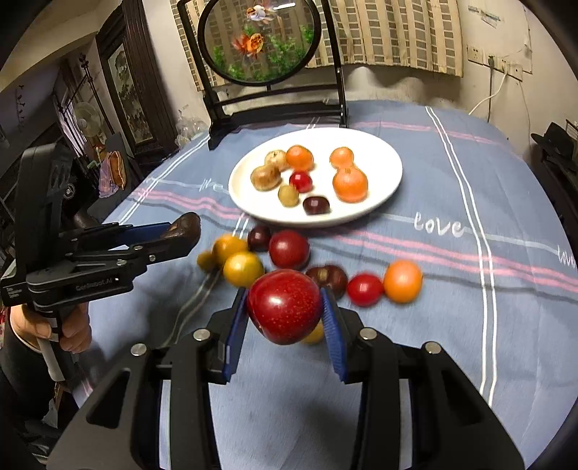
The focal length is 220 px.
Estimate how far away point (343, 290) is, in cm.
19.1
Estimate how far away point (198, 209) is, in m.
0.343
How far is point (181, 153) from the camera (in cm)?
53.7
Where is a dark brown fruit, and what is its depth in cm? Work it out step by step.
Location: (259, 237)
Endpoints: (259, 225), (259, 251)
Apparent size = 251 − 225 = 26 px
Real size ≈ 3.0 cm
Distance from the camera = focal length × real size / apparent size = 220 × 3.0 / 26 = 25.4 cm
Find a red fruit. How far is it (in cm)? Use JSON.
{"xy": [284, 300], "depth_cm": 9.3}
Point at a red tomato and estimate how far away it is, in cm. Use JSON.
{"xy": [364, 287], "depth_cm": 17.7}
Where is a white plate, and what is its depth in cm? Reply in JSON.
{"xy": [378, 160], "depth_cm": 30.9}
